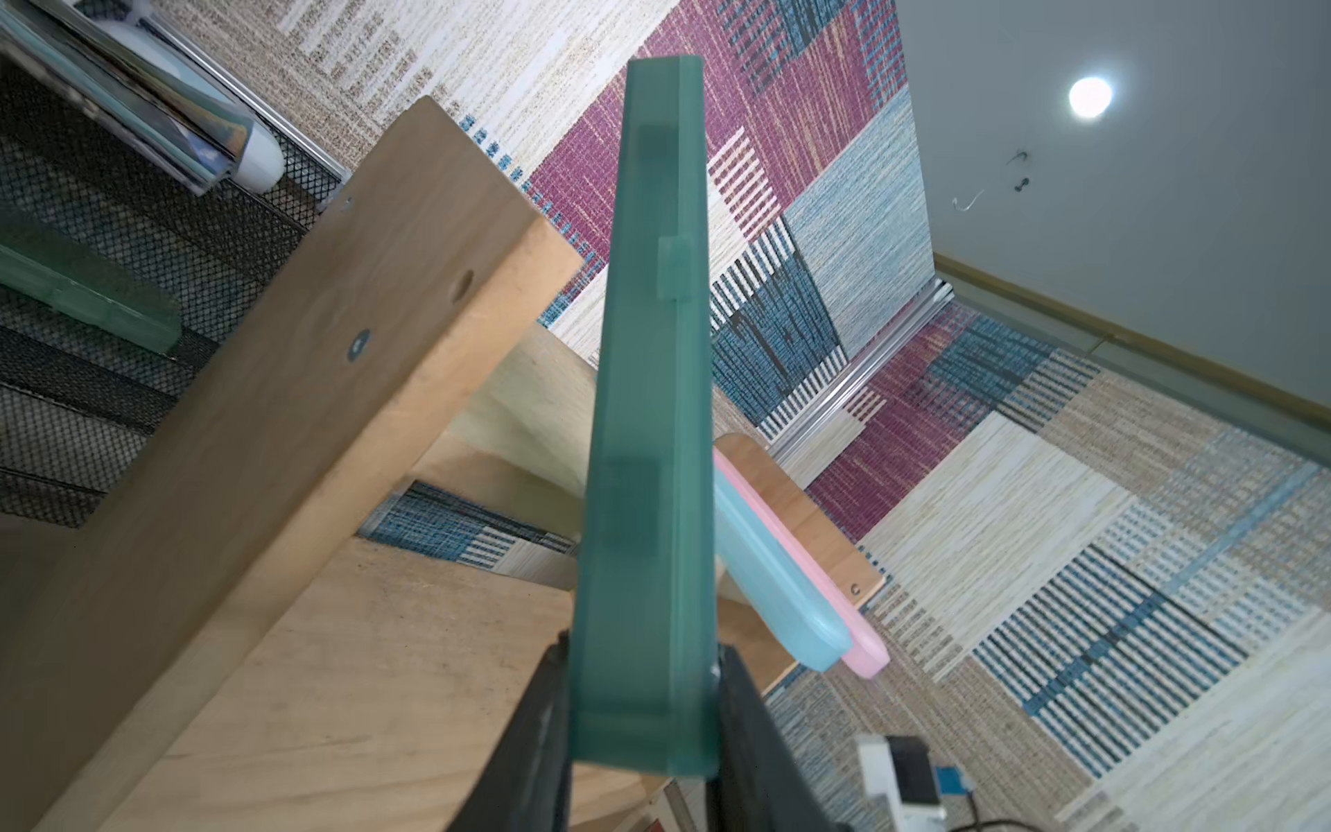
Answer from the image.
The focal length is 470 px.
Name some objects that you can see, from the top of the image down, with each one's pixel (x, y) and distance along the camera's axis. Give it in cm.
1. wooden shelf: [425, 270]; 12.1 cm
2. light blue case: [794, 610]; 20.8 cm

